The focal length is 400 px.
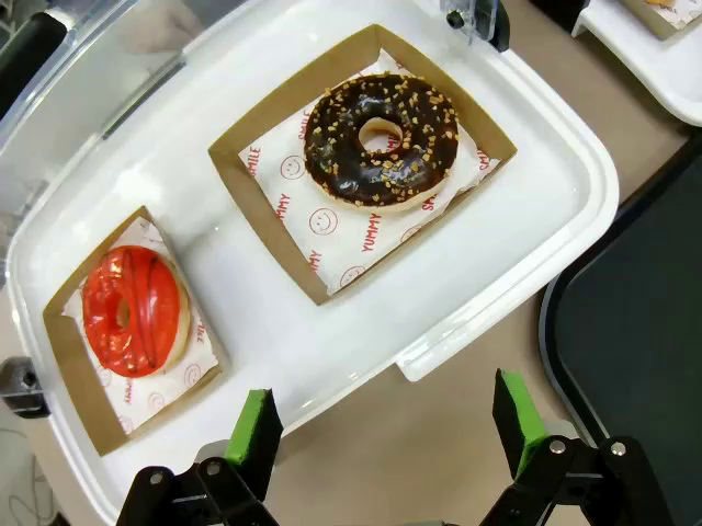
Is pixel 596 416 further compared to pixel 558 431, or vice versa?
pixel 596 416

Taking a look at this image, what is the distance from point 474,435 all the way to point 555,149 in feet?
0.60

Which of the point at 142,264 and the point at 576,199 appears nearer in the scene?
the point at 576,199

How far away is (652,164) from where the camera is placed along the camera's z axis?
8.53 inches

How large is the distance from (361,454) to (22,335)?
316 mm

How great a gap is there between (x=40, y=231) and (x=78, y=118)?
0.429ft

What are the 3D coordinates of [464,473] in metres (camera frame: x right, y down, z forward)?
(0.070, 0.127, 0.217)

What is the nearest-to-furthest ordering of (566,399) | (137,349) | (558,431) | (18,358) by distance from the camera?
1. (558,431)
2. (566,399)
3. (137,349)
4. (18,358)

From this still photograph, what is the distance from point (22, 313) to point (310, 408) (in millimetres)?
295

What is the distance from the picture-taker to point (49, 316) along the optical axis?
0.859 feet

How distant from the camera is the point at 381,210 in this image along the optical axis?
0.22 metres

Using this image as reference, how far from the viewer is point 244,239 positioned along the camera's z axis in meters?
0.26

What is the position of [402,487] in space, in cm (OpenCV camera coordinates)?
(3.2, 13.7, 22.3)

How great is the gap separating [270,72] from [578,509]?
38.6 cm

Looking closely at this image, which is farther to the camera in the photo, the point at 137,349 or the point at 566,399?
the point at 137,349

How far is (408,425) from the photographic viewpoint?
0.23 metres

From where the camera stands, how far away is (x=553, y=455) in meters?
0.08

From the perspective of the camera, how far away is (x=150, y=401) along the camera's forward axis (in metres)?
0.26

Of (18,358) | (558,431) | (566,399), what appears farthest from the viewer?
(18,358)

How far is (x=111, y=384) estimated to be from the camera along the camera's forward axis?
10.62 inches

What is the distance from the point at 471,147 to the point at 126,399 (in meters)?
0.31

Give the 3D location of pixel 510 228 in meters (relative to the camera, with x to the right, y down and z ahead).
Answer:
(0.096, -0.024, 0.226)

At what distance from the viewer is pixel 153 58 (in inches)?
10.23
